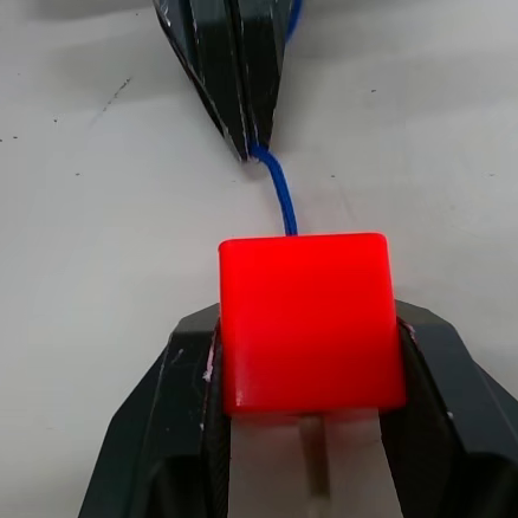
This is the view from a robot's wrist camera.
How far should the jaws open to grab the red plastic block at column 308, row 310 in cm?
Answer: The red plastic block at column 308, row 310 is roughly 2.8 centimeters across.
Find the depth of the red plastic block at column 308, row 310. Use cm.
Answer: The red plastic block at column 308, row 310 lies at roughly 7.6 centimeters from the camera.
